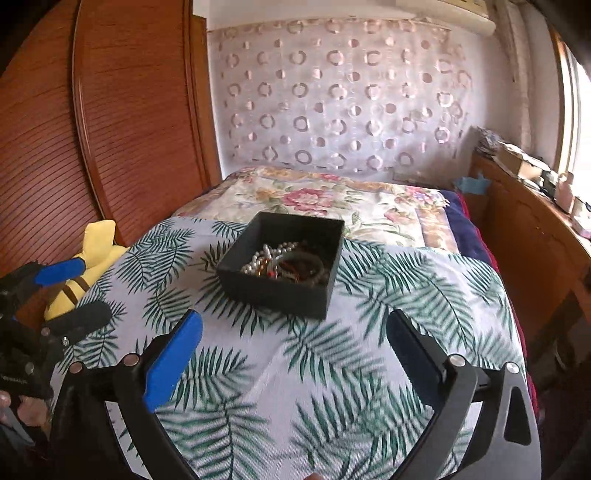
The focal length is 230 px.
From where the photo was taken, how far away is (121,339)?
0.217 metres

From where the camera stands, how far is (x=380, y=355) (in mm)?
202

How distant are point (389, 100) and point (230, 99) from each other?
1.449 m

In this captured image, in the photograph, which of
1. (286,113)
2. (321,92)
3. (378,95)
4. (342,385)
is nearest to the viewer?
(342,385)

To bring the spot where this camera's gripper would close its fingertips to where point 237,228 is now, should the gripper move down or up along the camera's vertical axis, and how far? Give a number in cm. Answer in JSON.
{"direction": "up", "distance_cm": 7.4}

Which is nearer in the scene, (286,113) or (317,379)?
(317,379)

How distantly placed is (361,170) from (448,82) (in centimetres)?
118.9

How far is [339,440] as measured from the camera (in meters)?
0.139

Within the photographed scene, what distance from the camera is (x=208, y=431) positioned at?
14.5cm

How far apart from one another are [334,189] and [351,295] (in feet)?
3.382

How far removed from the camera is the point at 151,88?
0.708m

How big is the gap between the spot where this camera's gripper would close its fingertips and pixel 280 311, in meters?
0.132

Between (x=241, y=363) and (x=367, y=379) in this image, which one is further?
(x=241, y=363)

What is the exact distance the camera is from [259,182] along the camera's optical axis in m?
1.262

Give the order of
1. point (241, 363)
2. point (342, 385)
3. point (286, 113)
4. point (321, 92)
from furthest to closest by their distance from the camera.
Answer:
1. point (286, 113)
2. point (321, 92)
3. point (241, 363)
4. point (342, 385)

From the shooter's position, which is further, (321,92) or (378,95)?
(321,92)

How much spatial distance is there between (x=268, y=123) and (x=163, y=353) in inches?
85.03

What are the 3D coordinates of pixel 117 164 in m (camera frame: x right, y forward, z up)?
(-0.733, 0.680, 0.350)

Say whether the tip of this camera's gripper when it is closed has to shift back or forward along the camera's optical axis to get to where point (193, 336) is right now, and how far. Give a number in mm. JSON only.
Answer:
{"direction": "back", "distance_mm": 32}

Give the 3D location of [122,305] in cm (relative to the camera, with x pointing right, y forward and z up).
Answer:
(-25.9, 26.4, -8.6)

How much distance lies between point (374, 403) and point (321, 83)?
6.708 ft

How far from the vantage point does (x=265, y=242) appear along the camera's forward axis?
34.8cm

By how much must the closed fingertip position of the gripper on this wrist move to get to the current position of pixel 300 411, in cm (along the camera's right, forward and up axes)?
(0.4, 3.6, -10.8)

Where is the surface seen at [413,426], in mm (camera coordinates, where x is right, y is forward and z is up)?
(107, 136, -160)

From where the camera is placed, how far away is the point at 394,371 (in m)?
0.185

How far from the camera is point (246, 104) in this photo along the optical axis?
5.848 ft

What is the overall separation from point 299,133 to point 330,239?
1.850 meters
